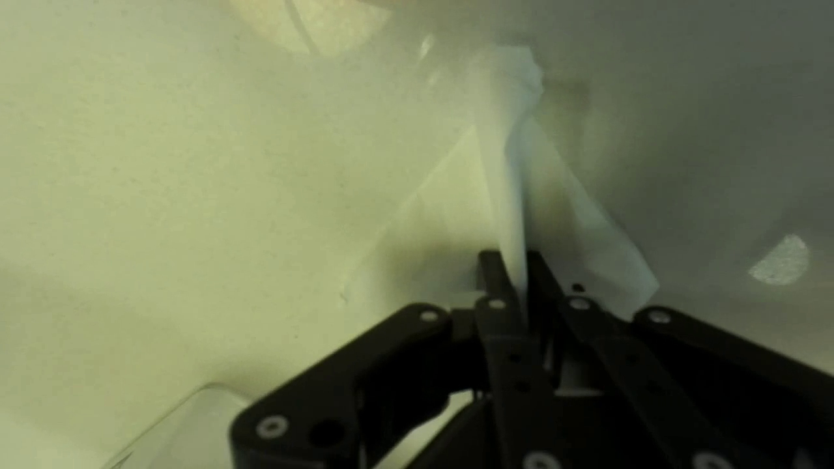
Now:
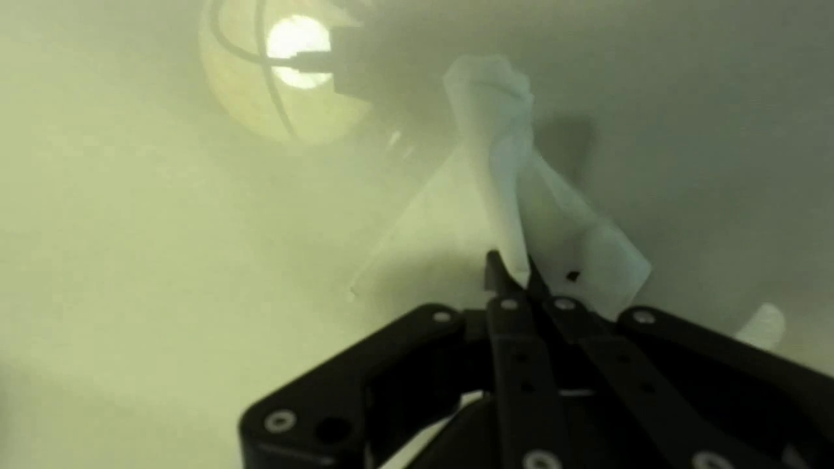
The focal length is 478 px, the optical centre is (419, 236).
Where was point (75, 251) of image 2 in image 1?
[5, 129]
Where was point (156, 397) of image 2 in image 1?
[114, 290]
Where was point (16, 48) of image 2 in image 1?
out of view
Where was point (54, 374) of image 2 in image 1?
[7, 262]
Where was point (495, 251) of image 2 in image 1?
moved
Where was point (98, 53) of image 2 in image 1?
out of view
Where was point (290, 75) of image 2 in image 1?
out of view
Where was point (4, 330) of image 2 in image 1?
out of view
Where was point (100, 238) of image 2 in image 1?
[28, 115]
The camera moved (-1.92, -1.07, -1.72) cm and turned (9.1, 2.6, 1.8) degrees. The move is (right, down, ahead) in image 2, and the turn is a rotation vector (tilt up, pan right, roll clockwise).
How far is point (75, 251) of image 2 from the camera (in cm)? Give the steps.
Same point in image 1: (5, 129)
Lens distortion: small
Without the rotation = (5, 129) rotated by (-9.1, -2.6, -1.8) degrees = (-27, 217)
Shift in x = -27 - 75 = -102 px
Pixels from centre = -27 - 419 = -446 px
Depth = (focal length * move right - pixels from centre * move ahead) / shift = (478 * (-1.92) - (-446) * (-1.72)) / (-102) = (-917.76 - 767.12) / (-102) = -1684.88 / (-102) = 16.5 cm
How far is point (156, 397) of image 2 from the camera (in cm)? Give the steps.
Same point in image 1: (114, 290)
Lens distortion: small
Without the rotation = (114, 290) rotated by (-9.1, -2.6, -1.8) degrees = (75, 383)
Shift in x = 75 - 156 = -81 px
Pixels from centre = 75 - 419 = -344 px
Depth = (focal length * move right - pixels from centre * move ahead) / shift = (478 * (-1.92) - (-344) * (-1.72)) / (-81) = (-917.76 - 591.68) / (-81) = -1509.44 / (-81) = 18.6 cm
